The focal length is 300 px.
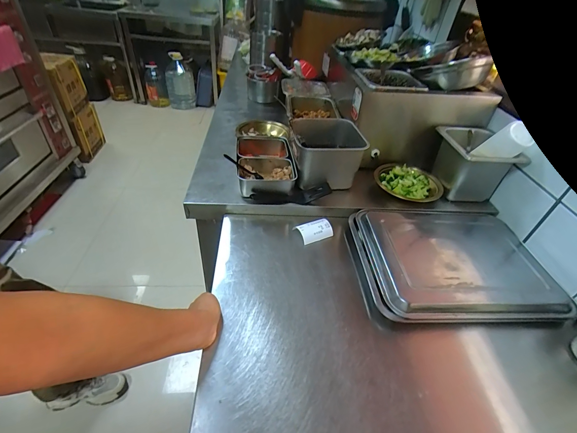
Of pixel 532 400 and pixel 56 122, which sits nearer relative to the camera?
pixel 532 400

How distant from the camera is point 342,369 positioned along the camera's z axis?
46.1 cm

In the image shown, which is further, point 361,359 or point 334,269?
point 334,269

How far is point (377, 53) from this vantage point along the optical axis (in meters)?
0.914

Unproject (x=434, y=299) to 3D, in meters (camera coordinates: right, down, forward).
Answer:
(0.266, 0.151, 0.540)

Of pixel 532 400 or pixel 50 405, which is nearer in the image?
pixel 532 400

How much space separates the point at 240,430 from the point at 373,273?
0.346 metres

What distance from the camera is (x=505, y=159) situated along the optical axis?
0.684 meters

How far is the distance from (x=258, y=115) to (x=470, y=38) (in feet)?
2.499

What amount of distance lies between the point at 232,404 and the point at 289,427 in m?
0.084

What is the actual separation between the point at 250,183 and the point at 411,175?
428mm

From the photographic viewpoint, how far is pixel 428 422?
0.416 meters

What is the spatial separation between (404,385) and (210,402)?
11.34 inches

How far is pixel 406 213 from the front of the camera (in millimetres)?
745

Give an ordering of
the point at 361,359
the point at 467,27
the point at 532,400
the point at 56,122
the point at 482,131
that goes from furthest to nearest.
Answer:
1. the point at 56,122
2. the point at 467,27
3. the point at 482,131
4. the point at 532,400
5. the point at 361,359

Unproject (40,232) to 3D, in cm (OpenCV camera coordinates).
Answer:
(-134.9, 9.0, 161.2)

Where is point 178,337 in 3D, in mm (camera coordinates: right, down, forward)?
(-150, 164, 402)

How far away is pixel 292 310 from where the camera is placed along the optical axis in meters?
0.539

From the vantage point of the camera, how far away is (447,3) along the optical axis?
3.182 feet

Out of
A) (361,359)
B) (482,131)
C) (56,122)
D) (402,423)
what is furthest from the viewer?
(56,122)

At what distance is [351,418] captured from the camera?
16.15 inches

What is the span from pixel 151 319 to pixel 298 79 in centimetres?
103.5

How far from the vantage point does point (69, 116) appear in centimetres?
201.4
